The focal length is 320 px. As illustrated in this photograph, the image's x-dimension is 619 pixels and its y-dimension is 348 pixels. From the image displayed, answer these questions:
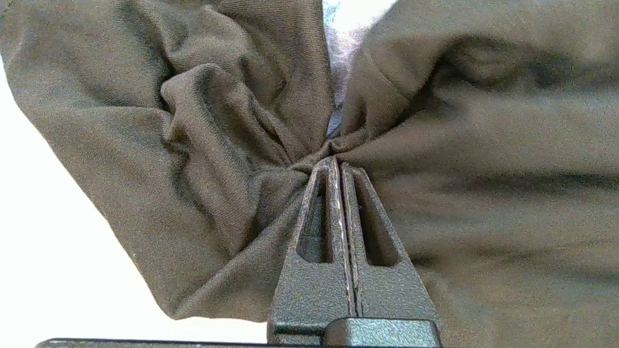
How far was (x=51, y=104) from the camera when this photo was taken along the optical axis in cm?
12.5

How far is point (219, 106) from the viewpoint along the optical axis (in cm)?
13.2

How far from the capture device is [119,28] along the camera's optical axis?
12.9 centimetres

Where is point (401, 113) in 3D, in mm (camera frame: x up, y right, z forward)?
(27, 37, 129)

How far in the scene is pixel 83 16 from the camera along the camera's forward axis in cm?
12.7

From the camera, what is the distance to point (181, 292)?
0.13m

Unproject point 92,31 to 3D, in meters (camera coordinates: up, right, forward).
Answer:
(0.061, -0.090, 0.128)

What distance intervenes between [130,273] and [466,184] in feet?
0.50

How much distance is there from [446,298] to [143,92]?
0.16 m

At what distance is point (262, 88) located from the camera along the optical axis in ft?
0.46

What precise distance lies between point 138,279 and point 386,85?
0.14 m

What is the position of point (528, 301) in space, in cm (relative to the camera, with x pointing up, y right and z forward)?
(-5.3, 9.4, 13.5)

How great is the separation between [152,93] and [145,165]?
0.106ft

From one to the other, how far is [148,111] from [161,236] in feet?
0.17

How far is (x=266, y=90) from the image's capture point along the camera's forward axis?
139 mm

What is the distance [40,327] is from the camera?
0.14m

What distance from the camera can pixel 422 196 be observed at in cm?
13.3

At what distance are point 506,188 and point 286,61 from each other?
0.11 m
